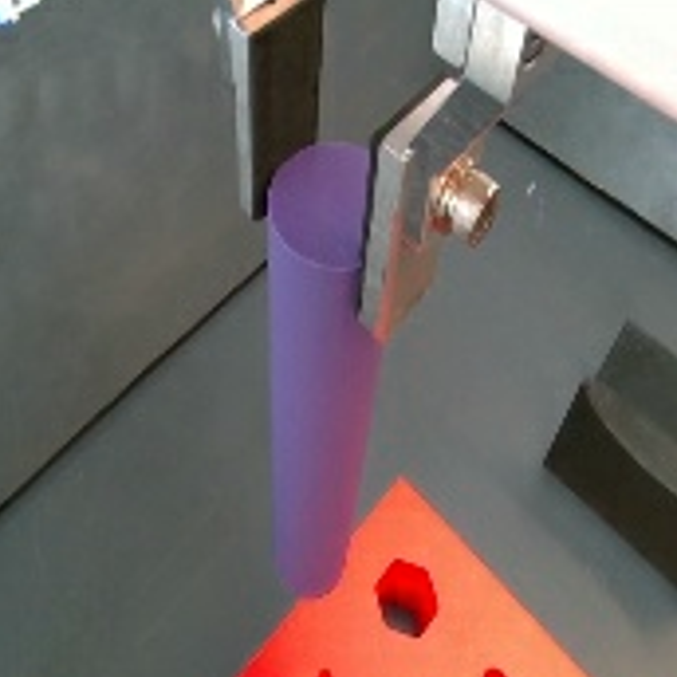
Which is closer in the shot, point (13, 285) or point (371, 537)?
point (371, 537)

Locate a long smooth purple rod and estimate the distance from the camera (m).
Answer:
[312,387], 0.173 m

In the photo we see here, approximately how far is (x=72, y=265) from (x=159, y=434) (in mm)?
110

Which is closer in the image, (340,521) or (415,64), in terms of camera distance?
(340,521)

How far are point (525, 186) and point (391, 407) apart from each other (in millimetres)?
244

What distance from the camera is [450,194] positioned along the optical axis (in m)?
0.12

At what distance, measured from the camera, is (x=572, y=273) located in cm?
55.3

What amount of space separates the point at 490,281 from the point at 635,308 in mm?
122

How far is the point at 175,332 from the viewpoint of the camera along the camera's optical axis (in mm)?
477

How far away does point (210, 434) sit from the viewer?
0.45 m

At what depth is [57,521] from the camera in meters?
0.40

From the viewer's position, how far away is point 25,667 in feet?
1.17

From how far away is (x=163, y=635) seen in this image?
37.3 centimetres

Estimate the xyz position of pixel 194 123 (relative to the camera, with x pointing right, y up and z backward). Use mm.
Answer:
(-114, 127, -483)

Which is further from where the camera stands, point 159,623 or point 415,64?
point 415,64

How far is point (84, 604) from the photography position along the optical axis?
1.238 feet

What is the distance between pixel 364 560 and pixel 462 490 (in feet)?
0.37

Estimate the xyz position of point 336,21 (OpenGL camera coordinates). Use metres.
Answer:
(-0.002, 0.205, -0.539)
